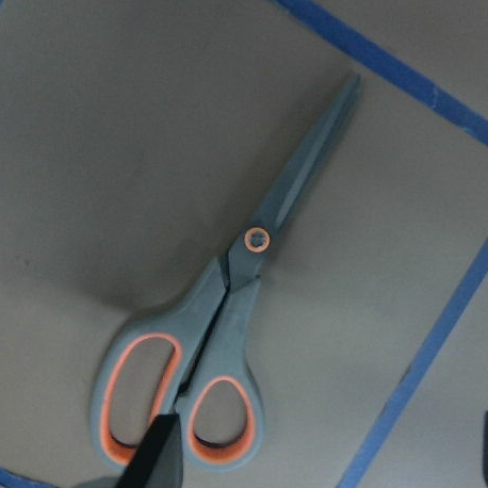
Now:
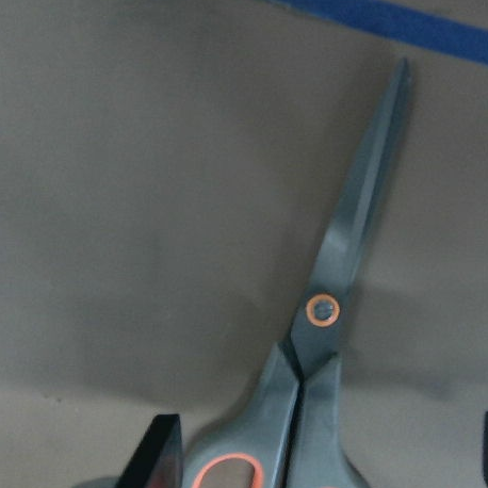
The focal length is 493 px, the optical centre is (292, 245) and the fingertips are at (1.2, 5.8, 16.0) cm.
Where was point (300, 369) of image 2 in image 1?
[229, 281]
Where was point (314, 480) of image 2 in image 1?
[220, 367]
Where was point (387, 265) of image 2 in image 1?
[311, 221]
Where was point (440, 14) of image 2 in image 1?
[390, 51]
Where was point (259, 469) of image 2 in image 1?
[179, 350]
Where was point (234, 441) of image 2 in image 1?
[165, 324]
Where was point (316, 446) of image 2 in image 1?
[227, 342]
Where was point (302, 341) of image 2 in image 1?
[235, 259]
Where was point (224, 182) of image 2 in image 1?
[206, 125]
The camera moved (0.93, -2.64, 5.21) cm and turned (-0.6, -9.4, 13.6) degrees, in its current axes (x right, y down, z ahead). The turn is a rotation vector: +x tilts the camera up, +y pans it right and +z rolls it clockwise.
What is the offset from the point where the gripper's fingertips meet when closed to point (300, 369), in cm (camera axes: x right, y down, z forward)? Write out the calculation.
Match in image 1: (229, 281)
Lens distortion: small
With the camera's turn undone = (229, 281) rotated by (0.6, 9.4, -13.6) degrees = (319, 280)
Parallax in y = 280 - 369 = -89 px
Pixels from centre = 280 - 245 = 35 px
Depth = (focal length · move down - pixels from centre · move ahead) / parallax = (493 · (-2.64) - 35 · 5.21) / (-89) = (-1301.52 - 182.35) / (-89) = -1483.87 / (-89) = 16.7 cm
Right of the camera = (x - centre x) · depth / focal length = (300 - 292) · 16.7 / 493 = 0.3 cm
Down from the camera = (y - centre y) · depth / focal length = (369 - 245) · 16.7 / 493 = 4.2 cm
From the fingertips = (right, down, depth) - fingertips = (0.3, 4.2, 16.7) - (1.2, 5.8, 16.0) = (-0.9, -1.6, 0.7) cm
Between the fingers? maybe
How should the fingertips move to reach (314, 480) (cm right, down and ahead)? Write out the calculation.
Match in image 1: (220, 367)
Lens distortion: small
With the camera's turn undone = (220, 367) rotated by (0.6, 9.4, -13.6) degrees = (330, 365)
Parallax in y = 365 - 480 = -115 px
Pixels from centre = 365 - 245 = 120 px
Depth = (focal length · move down - pixels from centre · move ahead) / parallax = (493 · (-2.64) - 120 · 5.21) / (-115) = (-1301.52 - 625.2) / (-115) = -1926.72 / (-115) = 16.8 cm
Right of the camera = (x - centre x) · depth / focal length = (314 - 292) · 16.8 / 493 = 0.7 cm
Down from the camera = (y - centre y) · depth / focal length = (480 - 245) · 16.8 / 493 = 8.0 cm
From the fingertips = (right, down, depth) - fingertips = (0.7, 8.0, 16.8) - (1.2, 5.8, 16.0) = (-0.5, 2.2, 0.8) cm
Between the fingers? no
